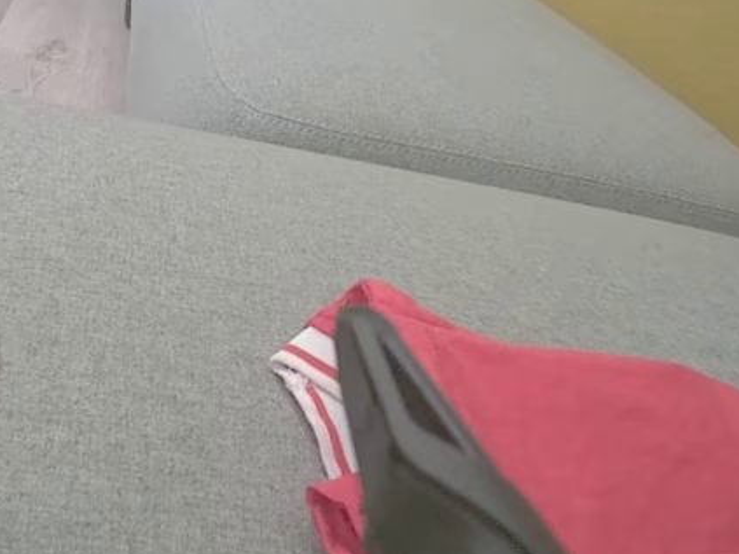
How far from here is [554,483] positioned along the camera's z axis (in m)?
0.238

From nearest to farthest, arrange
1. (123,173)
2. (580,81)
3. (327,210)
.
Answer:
1. (123,173)
2. (327,210)
3. (580,81)

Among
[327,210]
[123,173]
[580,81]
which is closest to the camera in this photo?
[123,173]

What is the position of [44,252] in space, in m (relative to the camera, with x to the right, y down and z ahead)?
(-0.118, -0.009, 0.297)

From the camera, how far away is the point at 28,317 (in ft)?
0.872

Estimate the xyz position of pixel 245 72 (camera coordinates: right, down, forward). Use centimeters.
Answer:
(-9.9, -16.6, 68.8)

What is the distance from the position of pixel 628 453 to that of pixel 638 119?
2.048 feet

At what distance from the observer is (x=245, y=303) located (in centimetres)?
31.3

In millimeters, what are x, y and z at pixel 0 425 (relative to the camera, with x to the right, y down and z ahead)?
(-102, 42, 226)

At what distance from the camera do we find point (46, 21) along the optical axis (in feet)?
5.410

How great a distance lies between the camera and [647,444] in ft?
0.852

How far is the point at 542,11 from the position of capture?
1147 mm

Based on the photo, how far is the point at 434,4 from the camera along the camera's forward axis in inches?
37.63

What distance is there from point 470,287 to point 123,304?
0.513 ft

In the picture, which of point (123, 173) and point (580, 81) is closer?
point (123, 173)

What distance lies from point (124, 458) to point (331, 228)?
18.0 cm

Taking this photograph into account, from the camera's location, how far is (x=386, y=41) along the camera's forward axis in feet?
2.584

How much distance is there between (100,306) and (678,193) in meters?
0.592

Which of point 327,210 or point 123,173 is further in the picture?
point 327,210

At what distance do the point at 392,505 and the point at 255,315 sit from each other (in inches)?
8.88

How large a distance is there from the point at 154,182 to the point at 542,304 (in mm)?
176

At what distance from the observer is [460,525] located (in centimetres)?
8.0
